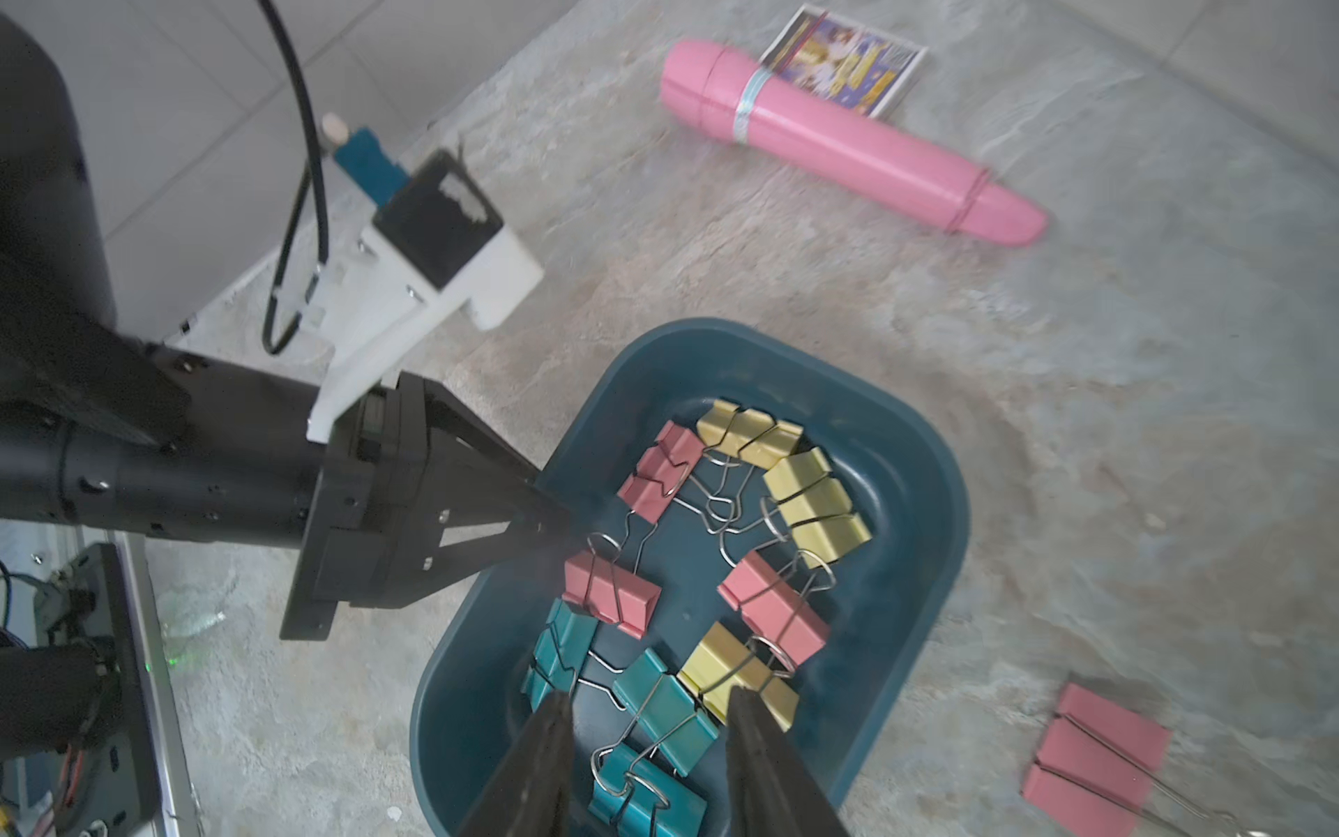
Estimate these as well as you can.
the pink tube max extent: 23.3 centimetres
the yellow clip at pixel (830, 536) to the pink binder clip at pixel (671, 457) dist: 8.6 centimetres
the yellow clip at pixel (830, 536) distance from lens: 22.0 centimetres
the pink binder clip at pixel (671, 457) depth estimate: 25.3 centimetres
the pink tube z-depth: 25.5 centimetres
